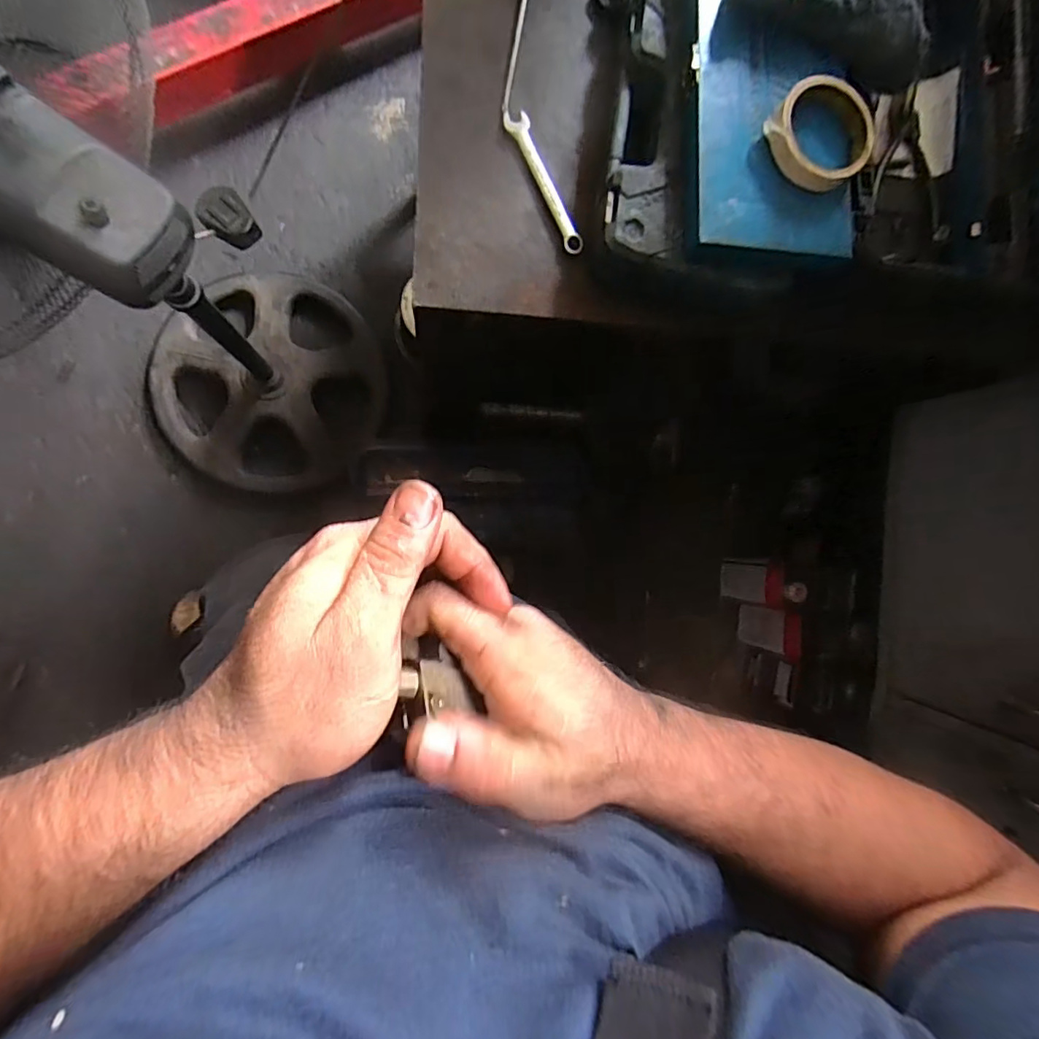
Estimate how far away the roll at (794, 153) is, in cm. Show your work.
Endpoints: (818, 74), (818, 193)
Actual size ≈ 10.3 cm
Apparent size = 193 - 74 = 119 px
Focal length ≈ 540 px
Depth = focal length * actual size / apparent size = 540 * 10.3 / 119 = 46.7 cm
